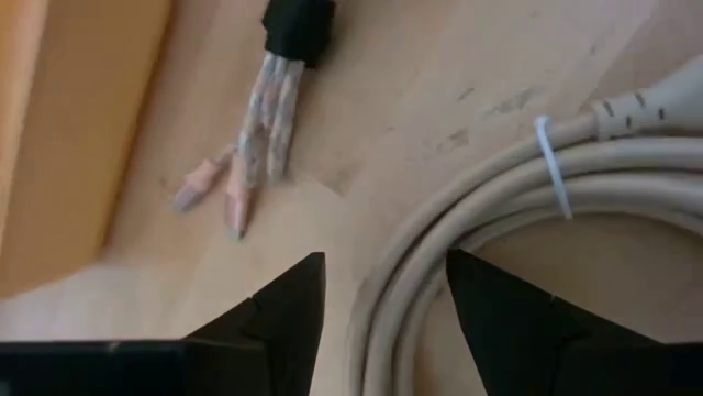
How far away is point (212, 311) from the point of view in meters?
0.144

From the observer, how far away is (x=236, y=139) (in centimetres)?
12.3

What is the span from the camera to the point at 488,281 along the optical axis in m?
0.084

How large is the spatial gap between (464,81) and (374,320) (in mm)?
69

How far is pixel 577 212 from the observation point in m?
0.084

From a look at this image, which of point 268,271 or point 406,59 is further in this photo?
point 268,271

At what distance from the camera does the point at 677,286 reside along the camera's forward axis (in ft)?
0.253

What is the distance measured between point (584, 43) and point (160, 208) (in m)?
0.154

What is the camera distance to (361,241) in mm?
108

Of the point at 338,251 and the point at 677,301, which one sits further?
the point at 338,251

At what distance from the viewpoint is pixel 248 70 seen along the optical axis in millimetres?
116

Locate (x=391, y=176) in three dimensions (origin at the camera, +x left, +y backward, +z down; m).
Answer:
(-0.010, -0.100, -0.007)

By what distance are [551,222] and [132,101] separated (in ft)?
0.518

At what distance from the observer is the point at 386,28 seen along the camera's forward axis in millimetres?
94

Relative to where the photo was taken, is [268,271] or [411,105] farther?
[268,271]

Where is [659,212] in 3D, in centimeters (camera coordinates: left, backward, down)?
(-6.5, -7.5, 0.2)

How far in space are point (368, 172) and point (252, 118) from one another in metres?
0.043
